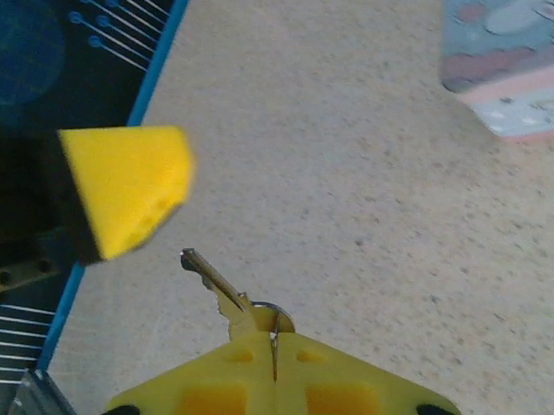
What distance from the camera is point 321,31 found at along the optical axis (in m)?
0.453

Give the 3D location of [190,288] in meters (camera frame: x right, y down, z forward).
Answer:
(-0.090, 0.084, 0.468)

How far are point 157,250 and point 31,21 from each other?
1.339 feet

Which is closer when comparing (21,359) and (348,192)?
(348,192)

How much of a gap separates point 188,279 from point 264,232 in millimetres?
115

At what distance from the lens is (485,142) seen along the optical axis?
295mm

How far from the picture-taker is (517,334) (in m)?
0.249

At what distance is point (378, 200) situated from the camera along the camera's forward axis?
0.340 metres

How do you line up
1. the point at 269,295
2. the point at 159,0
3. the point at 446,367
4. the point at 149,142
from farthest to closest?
the point at 159,0, the point at 269,295, the point at 446,367, the point at 149,142

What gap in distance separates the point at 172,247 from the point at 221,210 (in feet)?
0.286

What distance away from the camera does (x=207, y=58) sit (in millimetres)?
605

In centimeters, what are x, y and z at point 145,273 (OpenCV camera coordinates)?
(-15.8, 8.0, 54.0)

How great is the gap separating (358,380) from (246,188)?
38.9 centimetres

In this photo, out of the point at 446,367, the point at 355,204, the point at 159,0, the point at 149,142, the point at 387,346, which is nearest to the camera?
the point at 149,142

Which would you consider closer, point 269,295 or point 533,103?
point 533,103

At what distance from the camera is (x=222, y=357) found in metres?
0.081

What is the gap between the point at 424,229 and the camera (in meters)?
0.307

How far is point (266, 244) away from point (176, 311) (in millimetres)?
136

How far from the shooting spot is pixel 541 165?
10.49 inches

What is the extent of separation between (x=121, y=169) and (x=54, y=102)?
1.950 ft

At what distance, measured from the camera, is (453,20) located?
25.0 cm

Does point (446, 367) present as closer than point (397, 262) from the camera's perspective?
Yes

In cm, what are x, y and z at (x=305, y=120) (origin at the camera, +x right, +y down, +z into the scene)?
(2.7, -8.3, 42.6)
